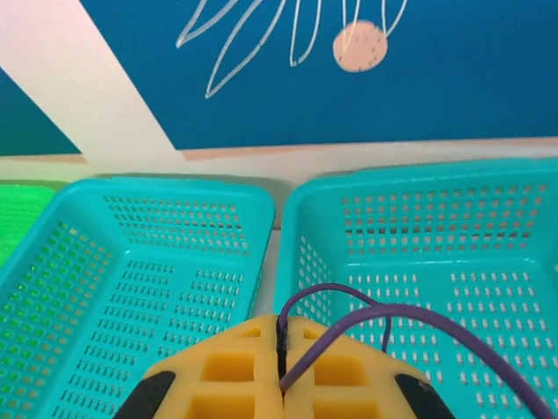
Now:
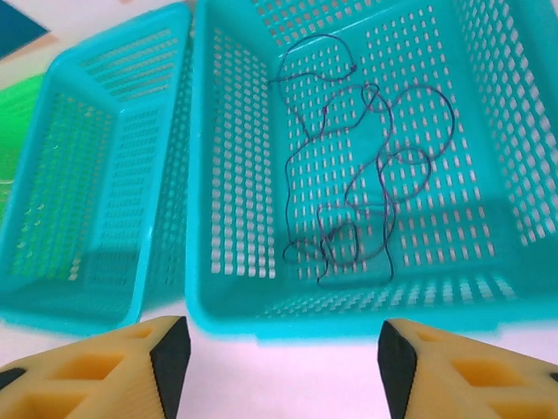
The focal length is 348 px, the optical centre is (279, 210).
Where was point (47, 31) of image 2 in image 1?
[79, 152]
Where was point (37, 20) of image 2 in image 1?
[72, 141]
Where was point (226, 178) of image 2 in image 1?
out of view
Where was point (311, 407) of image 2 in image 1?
out of view
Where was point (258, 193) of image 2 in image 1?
out of view
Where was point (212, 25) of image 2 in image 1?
[300, 231]
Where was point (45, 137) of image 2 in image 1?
[24, 277]
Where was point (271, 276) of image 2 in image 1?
out of view
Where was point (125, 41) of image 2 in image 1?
[175, 199]
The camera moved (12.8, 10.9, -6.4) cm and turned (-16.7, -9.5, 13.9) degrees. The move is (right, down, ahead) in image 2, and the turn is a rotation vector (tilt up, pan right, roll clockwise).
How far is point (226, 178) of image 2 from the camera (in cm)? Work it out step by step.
In image 1: out of view, so can't triangulate
Depth ≈ 31.1 cm
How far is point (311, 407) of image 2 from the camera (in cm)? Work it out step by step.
In image 1: out of view, so can't triangulate
Depth ≈ 29.9 cm
